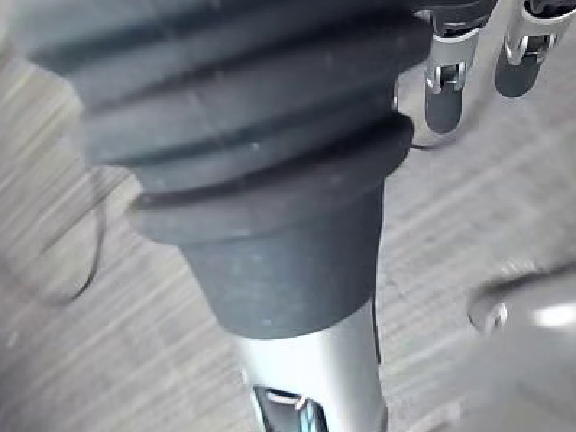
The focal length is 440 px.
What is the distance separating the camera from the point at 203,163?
0.062 meters

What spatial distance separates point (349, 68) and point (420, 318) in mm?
523

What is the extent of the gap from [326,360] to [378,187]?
0.101 ft

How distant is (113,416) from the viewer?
763 millimetres

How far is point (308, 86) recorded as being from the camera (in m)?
0.060

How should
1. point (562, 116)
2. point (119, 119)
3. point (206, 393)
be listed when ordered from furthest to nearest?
point (206, 393) → point (562, 116) → point (119, 119)

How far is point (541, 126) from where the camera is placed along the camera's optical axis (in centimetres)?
51.3

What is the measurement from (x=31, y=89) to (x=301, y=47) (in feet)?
3.453

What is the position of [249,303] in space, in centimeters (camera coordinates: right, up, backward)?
(-0.6, -1.4, -7.0)

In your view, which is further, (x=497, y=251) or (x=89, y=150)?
(x=497, y=251)

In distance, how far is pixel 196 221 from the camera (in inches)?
2.47

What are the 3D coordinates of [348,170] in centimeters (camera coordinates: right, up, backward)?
(0.8, 0.6, -6.1)

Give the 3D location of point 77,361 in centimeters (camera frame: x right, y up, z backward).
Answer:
(-38.9, -27.1, -81.0)

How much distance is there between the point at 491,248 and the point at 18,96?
3.140 ft

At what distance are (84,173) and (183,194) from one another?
875 millimetres

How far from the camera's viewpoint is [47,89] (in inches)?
36.34

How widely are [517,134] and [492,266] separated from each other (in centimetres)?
16.0

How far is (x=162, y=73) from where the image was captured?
2.26 inches

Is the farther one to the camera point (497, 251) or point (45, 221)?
point (45, 221)

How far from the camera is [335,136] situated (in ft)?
0.207

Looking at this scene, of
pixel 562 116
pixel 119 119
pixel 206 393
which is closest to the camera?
pixel 119 119

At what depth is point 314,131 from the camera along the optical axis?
0.062 m

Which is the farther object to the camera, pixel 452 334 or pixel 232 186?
pixel 452 334
